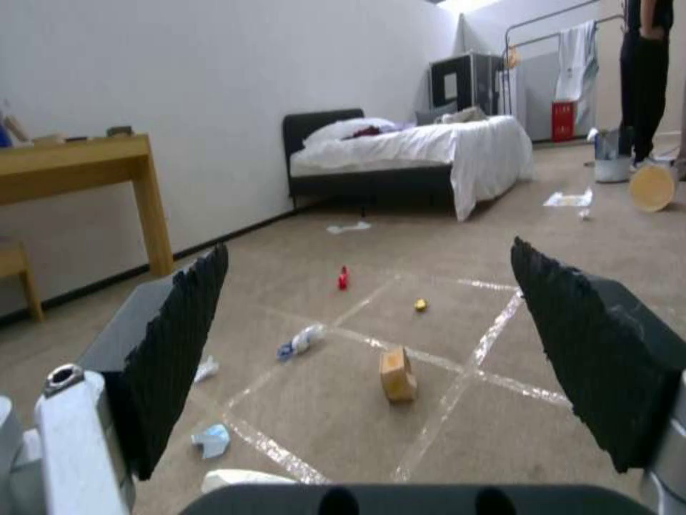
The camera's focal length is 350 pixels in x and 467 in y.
1. Please report the distance between the lens and the point at (411,44). Give it in metres. Number only.
5.63
2. Is the point at (524,350) more remote from the camera than the point at (369,139)?
no
3. dist the point at (92,71) to the point at (426,212)? Give it in metres. Number only.
2.66
4. Find the distance between the point at (81,47) and the camera. Give it in metres. Number only.
2.42
5. I'm trying to tell which is farther from the camera, the point at (92,71) or the point at (175,54).
point at (175,54)
